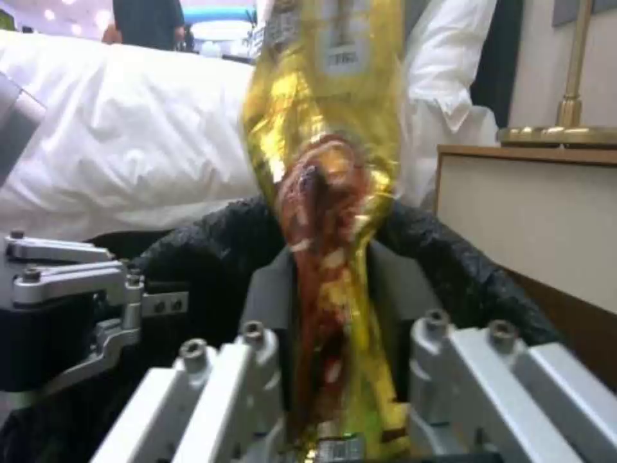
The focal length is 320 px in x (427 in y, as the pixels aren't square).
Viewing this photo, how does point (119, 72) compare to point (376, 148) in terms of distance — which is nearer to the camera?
point (376, 148)

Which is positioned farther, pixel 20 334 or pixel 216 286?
pixel 216 286

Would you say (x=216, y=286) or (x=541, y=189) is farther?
(x=541, y=189)

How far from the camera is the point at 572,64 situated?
22.93 inches

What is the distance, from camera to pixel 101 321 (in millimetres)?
162

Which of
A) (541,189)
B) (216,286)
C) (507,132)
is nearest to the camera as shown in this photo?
(216,286)

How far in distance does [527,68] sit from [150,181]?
96.8 centimetres

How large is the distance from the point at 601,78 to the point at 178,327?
3.101ft

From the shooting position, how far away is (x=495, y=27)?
86.9 centimetres

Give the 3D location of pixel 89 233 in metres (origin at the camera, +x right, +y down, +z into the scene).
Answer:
(-0.394, 0.007, 0.563)

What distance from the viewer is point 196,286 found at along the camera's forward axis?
20.1 cm

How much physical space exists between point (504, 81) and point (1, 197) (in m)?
1.149

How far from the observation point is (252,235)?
0.206 m

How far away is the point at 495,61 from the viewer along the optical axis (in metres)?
0.883

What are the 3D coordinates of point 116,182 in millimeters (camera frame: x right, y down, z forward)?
(-332, -58, 545)

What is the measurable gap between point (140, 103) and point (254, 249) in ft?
1.541

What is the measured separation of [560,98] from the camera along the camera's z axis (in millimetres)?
781

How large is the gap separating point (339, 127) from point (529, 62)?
3.282 ft

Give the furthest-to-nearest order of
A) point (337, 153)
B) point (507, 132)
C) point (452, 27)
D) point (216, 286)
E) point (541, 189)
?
point (452, 27)
point (507, 132)
point (541, 189)
point (216, 286)
point (337, 153)

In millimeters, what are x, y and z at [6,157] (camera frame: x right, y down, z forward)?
(-133, -23, 138)

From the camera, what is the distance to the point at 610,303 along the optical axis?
0.425 m

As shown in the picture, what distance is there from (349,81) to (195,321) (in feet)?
0.506

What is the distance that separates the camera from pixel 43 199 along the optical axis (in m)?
0.513
